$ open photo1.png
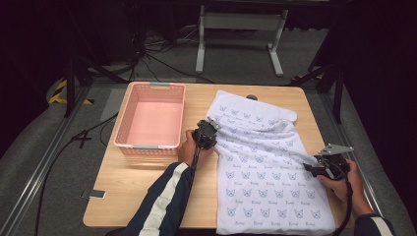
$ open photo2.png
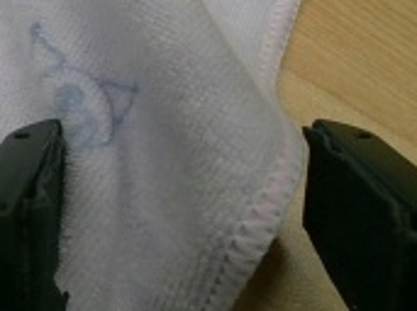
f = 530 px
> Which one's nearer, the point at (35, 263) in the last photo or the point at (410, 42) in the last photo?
the point at (35, 263) in the last photo
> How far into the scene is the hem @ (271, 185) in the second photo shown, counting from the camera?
9 centimeters
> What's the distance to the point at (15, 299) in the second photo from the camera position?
7 centimeters
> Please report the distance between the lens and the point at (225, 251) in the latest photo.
8 centimeters
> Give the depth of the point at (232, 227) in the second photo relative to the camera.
8 centimeters
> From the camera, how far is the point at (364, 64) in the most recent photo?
14 centimeters
